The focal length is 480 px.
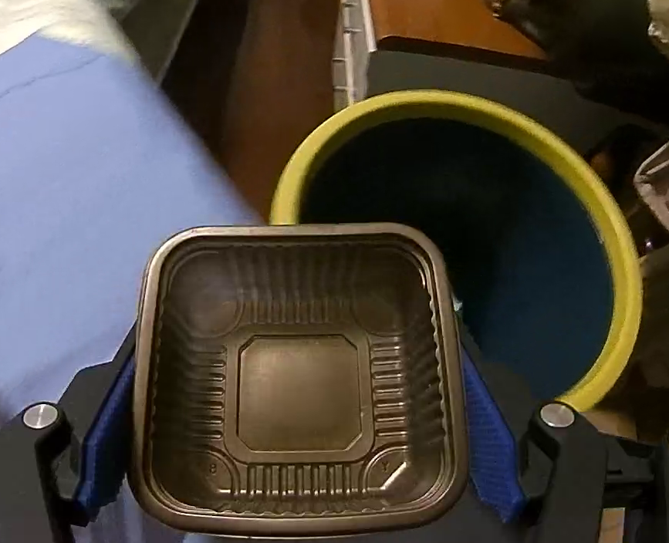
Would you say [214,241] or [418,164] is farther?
[418,164]

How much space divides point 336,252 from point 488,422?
0.051 m

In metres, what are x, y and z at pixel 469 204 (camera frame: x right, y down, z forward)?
(0.107, -0.050, 0.363)

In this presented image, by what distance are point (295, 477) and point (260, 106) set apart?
4.644 ft

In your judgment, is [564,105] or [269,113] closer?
[564,105]

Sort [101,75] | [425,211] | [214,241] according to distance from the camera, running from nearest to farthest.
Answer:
[214,241]
[101,75]
[425,211]

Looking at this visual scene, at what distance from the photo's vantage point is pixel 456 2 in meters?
0.616

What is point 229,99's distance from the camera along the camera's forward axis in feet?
4.544

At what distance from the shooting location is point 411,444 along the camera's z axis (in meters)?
0.103

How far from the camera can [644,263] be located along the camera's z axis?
41.9 centimetres

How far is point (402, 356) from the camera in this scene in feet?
0.374

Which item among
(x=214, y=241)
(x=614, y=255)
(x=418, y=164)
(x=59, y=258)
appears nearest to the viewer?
(x=214, y=241)

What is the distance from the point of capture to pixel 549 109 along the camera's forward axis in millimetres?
625

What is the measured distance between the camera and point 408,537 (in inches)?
5.36

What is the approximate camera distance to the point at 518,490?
6.7cm

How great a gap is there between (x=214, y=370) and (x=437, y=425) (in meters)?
0.053

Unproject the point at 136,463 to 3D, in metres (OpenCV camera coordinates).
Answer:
(-0.038, 0.039, 0.083)

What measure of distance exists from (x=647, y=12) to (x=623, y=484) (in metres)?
0.423

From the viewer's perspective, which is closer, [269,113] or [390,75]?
[390,75]

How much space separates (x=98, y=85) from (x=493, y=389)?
227mm

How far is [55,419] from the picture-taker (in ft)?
0.229

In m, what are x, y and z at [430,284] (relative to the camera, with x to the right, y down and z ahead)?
(0.022, 0.003, 0.107)

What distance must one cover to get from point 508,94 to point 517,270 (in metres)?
0.357
